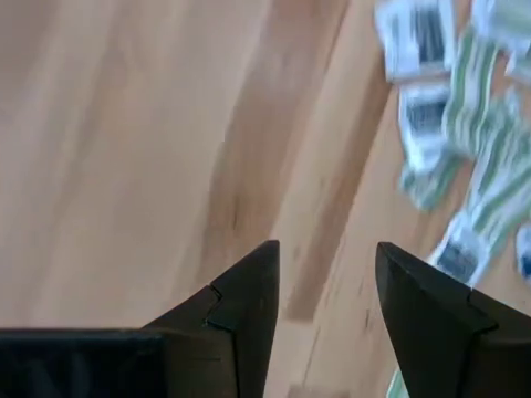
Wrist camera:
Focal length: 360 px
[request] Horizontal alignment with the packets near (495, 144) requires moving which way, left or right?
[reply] Right.
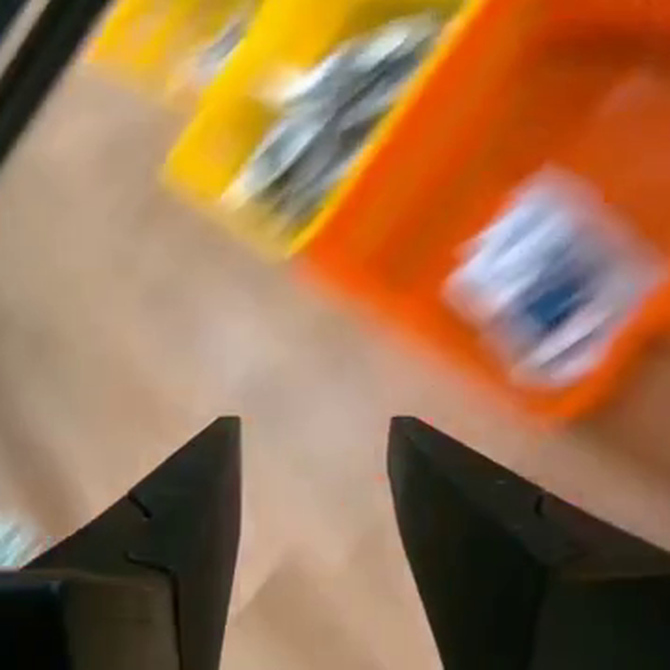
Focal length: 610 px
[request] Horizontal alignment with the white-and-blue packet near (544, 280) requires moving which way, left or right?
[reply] Right.
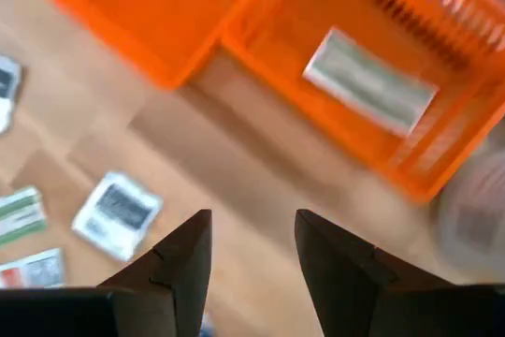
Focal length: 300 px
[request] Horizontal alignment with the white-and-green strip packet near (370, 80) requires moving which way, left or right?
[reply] Right.
